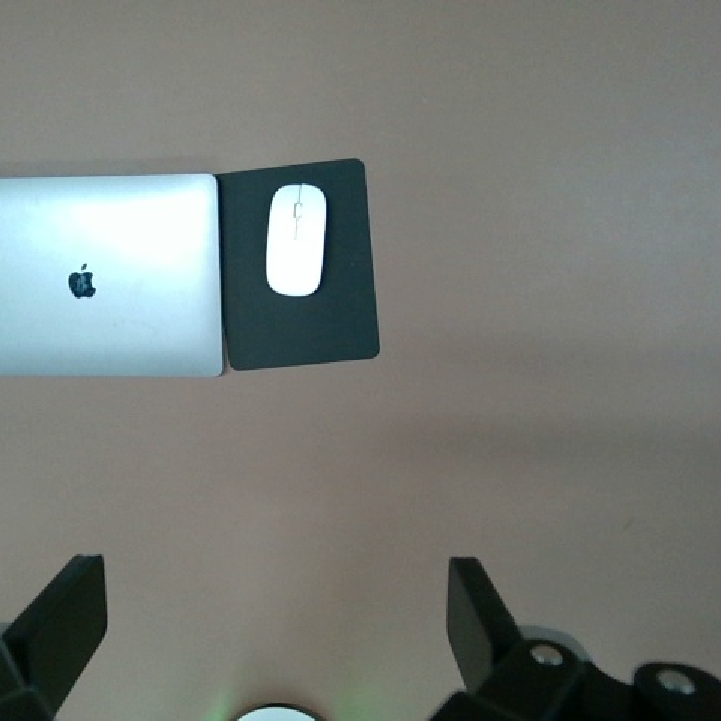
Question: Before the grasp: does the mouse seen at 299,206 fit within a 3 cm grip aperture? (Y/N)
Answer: N

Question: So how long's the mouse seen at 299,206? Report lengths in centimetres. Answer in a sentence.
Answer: The real-world length of the mouse seen at 299,206 comes to approximately 11.4 cm.

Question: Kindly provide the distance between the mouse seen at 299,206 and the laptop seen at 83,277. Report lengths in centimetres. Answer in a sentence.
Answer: The distance from the mouse seen at 299,206 to the laptop seen at 83,277 is 24.3 cm.

